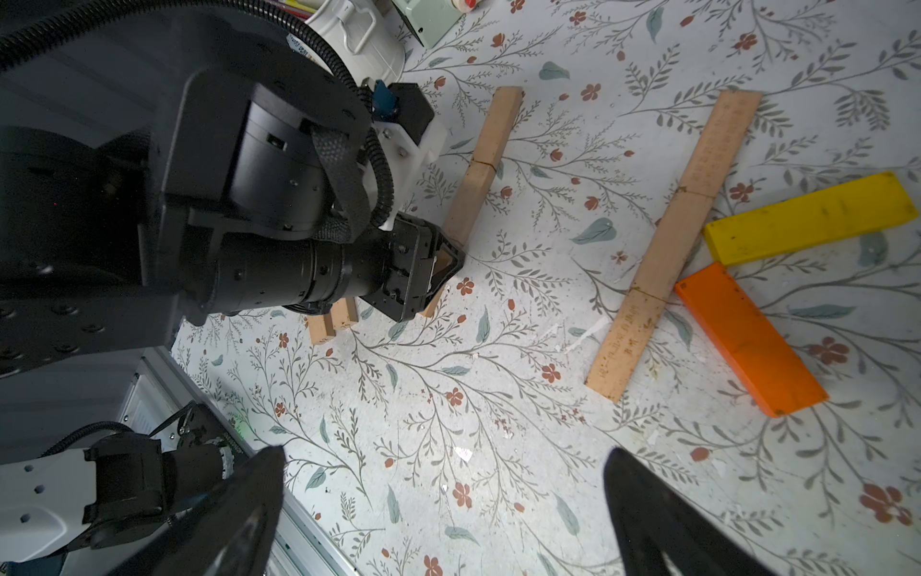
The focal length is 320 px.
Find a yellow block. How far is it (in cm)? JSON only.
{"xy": [749, 229], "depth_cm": 21.1}
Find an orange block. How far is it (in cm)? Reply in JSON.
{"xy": [778, 380], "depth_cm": 19.2}
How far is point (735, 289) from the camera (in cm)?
20.9
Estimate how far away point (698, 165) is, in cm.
23.2
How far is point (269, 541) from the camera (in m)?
0.089
